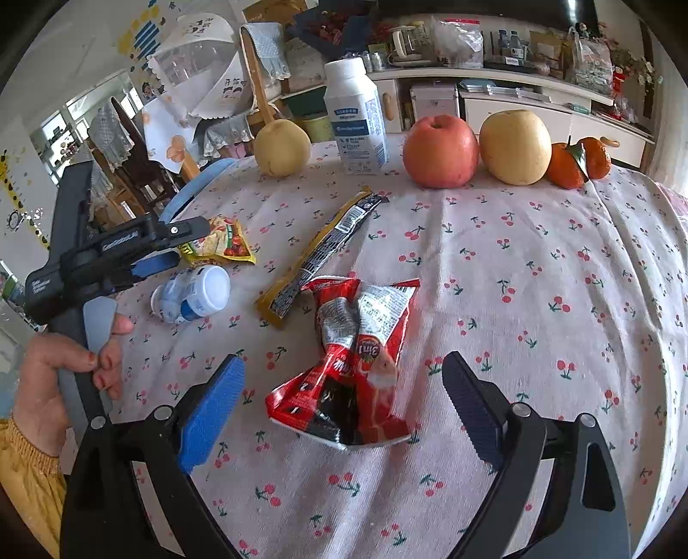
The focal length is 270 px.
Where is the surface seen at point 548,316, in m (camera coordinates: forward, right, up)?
(0.134, 0.132, -0.021)

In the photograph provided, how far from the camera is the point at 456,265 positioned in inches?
7.05

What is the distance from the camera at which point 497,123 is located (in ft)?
0.615

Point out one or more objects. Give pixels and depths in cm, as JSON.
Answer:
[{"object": "crumpled red snack wrapper", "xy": [357, 366], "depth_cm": 12.5}, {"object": "pear", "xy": [282, 148], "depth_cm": 29.9}, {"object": "apple", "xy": [441, 151], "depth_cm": 20.1}, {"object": "white carton", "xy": [355, 116], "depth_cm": 23.1}, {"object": "bottle", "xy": [194, 293], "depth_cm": 18.7}, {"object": "long yellow-black wrapper", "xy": [318, 254], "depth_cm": 20.4}]

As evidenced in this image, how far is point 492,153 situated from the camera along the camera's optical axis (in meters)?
0.204

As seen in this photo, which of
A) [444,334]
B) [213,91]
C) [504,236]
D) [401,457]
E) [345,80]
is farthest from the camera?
[213,91]

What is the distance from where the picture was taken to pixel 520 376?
0.120m

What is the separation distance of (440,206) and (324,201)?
119 millimetres

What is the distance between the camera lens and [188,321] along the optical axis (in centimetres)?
21.2

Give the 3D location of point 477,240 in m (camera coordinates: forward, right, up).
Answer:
(0.188, 0.103, 0.035)

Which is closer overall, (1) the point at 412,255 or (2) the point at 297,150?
(1) the point at 412,255

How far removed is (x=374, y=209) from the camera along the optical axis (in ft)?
0.791

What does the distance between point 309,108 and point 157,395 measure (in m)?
1.520

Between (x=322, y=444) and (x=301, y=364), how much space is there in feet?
0.176

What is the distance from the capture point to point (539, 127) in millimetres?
165

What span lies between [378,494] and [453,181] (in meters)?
0.249

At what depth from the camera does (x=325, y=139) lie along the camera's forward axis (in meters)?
1.350

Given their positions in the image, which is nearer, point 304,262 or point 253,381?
point 253,381
